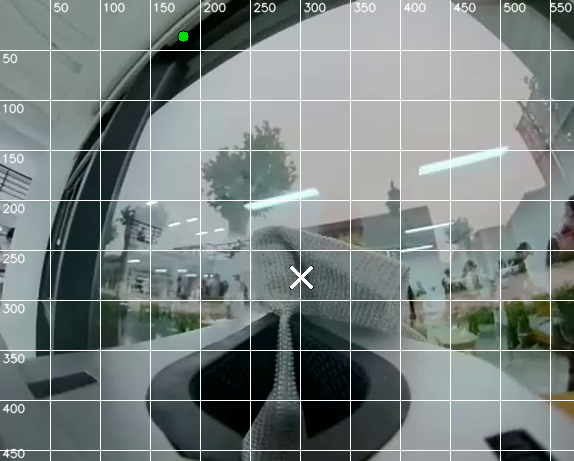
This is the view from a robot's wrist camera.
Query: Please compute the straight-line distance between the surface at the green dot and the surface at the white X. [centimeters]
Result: 146.9 cm
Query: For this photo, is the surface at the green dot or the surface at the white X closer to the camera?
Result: The surface at the white X
